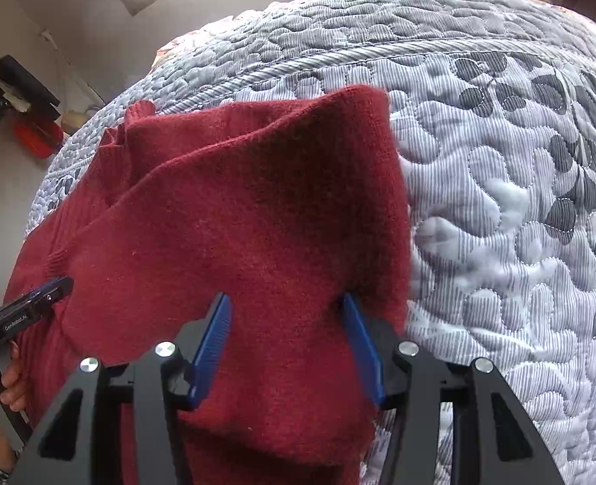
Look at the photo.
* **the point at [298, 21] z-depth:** 16.4 cm
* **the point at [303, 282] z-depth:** 11.4 cm
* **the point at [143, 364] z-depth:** 6.5 cm
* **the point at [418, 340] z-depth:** 9.9 cm
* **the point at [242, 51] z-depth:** 18.2 cm
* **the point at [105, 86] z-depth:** 167.3 cm
